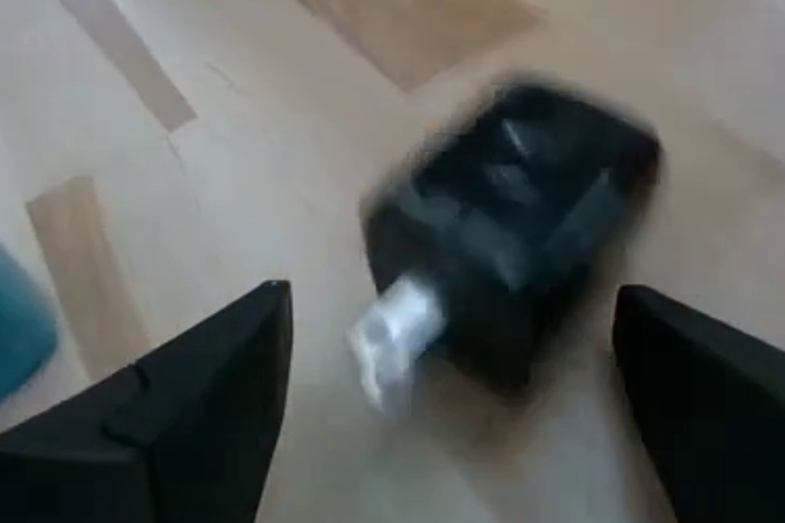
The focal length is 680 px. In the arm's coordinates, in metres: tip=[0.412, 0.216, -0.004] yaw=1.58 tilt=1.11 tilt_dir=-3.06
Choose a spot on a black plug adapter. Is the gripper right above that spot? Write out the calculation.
Black plug adapter: pixel (507, 225)
Spot straight below the gripper: (457, 311)
Offset right in the picture ~ 0.009 m
Offset up in the picture ~ -0.002 m
Picture right, in the arm's axes = (cos(yaw), sin(yaw)) = (cos(1.58), sin(1.58)) = (-0.009, 1.000)
Picture up, in the arm's axes = (-sin(yaw), cos(yaw)) = (-1.000, -0.009)
Move = offset right * picture right + offset up * picture up = 0.009 * (-0.009, 1.000) + (-0.002) * (-1.000, -0.009) = (0.002, 0.009) m
New position = tip + move = (0.412, 0.216) + (0.002, 0.009) = (0.414, 0.225) m
Length of the move = sqrt(0.002**2 + 0.009**2) = 0.009 m
Lined up (within 0.02 m)? 0.009 < 0.02, so yes
